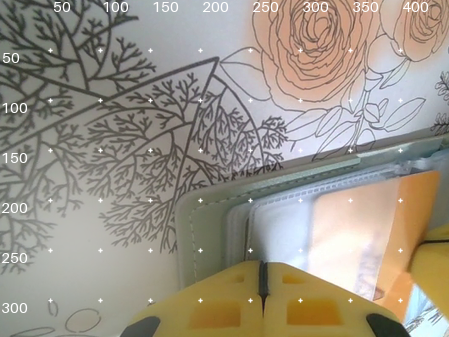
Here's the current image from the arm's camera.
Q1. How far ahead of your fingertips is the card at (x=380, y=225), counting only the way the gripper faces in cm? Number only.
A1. 2.5

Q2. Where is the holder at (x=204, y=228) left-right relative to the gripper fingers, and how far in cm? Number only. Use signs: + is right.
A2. -1.5

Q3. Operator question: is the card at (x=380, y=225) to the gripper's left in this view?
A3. No.

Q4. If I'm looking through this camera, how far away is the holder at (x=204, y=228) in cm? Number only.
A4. 8.4

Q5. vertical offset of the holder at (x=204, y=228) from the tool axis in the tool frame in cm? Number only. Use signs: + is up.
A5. +1.9

